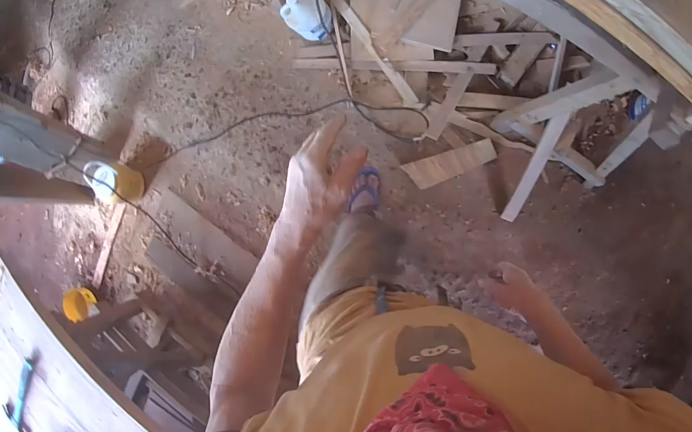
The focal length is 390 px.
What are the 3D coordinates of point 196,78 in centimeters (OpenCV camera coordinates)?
(-61.8, -53.5, 142.0)

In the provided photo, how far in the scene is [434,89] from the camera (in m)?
1.352

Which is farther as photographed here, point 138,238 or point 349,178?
point 138,238

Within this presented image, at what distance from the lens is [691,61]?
0.375m

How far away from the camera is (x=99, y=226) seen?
1.540 metres

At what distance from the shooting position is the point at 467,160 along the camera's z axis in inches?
52.77

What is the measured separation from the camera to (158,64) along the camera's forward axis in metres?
1.440

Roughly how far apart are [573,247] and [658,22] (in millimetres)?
1107

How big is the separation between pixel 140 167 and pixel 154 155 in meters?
0.098

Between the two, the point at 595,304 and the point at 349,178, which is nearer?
the point at 349,178

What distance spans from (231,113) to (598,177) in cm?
136.8

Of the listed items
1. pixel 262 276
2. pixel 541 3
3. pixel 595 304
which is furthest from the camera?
pixel 595 304

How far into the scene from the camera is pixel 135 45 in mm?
1476

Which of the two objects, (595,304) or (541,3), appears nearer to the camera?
(541,3)

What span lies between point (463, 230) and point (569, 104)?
58.7 cm

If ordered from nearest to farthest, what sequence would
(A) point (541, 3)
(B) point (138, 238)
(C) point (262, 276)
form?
(C) point (262, 276)
(A) point (541, 3)
(B) point (138, 238)

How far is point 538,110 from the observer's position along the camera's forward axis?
1059 mm

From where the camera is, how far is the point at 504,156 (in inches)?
52.40

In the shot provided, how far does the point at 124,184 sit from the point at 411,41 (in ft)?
3.969

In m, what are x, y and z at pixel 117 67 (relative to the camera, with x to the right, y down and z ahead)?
(-1.087, -0.635, 1.479)

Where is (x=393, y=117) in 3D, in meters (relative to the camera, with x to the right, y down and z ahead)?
(0.171, -0.356, 1.366)

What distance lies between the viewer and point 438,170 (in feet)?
4.373

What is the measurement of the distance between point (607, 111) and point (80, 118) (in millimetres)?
2473
